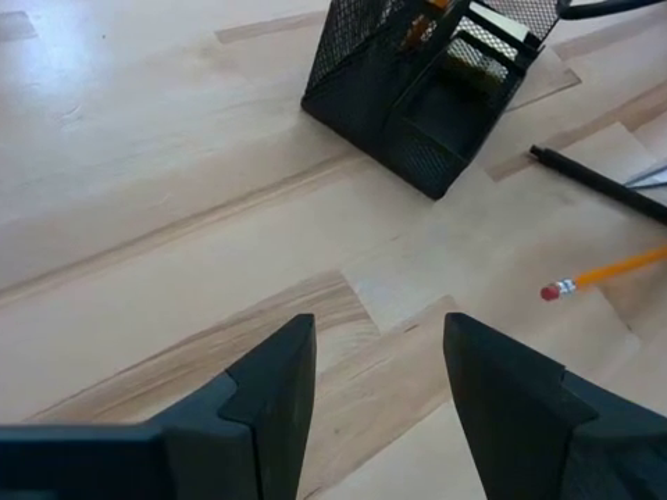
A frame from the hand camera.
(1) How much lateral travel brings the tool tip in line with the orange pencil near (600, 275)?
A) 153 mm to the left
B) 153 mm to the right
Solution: B
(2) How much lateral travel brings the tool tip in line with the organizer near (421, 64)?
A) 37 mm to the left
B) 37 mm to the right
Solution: B
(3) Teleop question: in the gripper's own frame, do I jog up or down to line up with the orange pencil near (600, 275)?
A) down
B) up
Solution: A
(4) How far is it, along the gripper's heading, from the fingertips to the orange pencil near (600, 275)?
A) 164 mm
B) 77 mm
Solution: A
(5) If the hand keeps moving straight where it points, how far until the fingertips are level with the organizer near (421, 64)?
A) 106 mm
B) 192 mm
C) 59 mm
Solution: B
